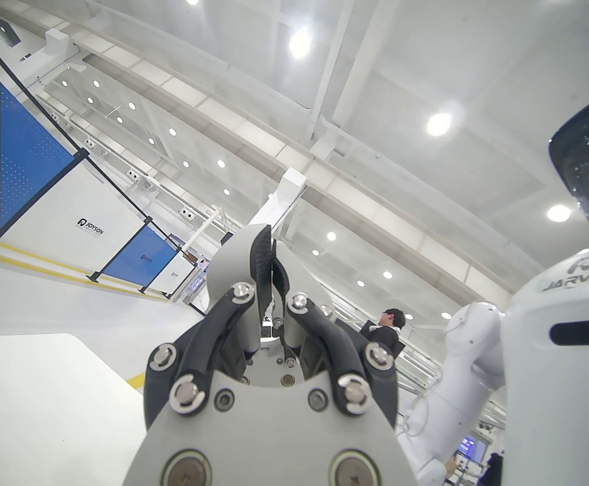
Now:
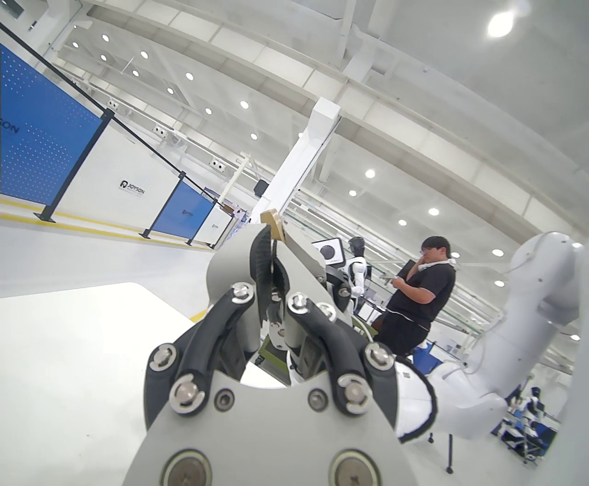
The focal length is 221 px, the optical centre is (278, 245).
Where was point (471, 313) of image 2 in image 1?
[428, 376]
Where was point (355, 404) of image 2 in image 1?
on the gripper
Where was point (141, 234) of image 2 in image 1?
[90, 276]
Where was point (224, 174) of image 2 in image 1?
[192, 223]
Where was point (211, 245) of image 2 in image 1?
[167, 295]
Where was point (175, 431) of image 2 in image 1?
on the gripper
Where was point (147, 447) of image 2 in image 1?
on the gripper
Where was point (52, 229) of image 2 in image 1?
out of view
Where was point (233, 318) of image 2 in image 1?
on the gripper
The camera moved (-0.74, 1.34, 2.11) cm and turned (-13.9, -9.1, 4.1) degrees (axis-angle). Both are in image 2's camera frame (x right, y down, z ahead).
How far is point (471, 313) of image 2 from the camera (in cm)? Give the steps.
In image 1: (428, 376)
Lens distortion: too large to triangulate
Depth by eye ≈ 638.3 cm
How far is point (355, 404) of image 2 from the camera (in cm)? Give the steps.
In image 1: it moves with the camera, so can't triangulate
Depth by eye ≈ 6.3 cm
